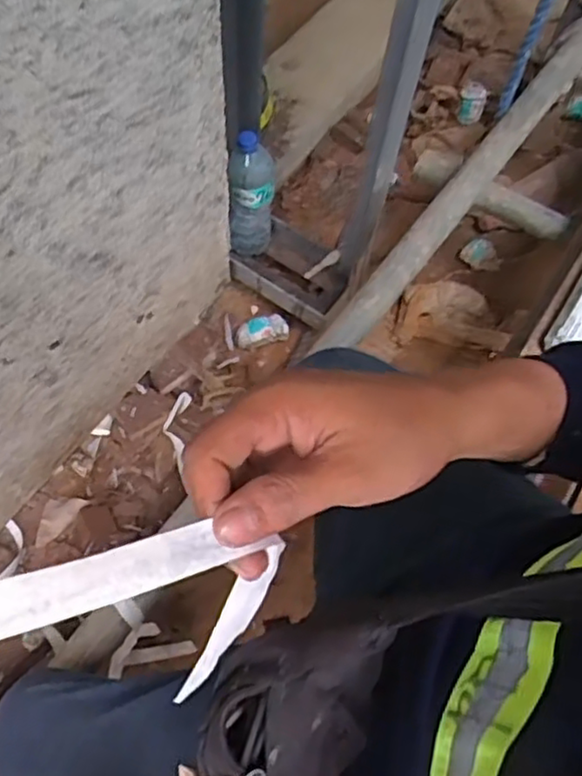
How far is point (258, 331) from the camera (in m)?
1.190
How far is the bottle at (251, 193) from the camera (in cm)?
113.9
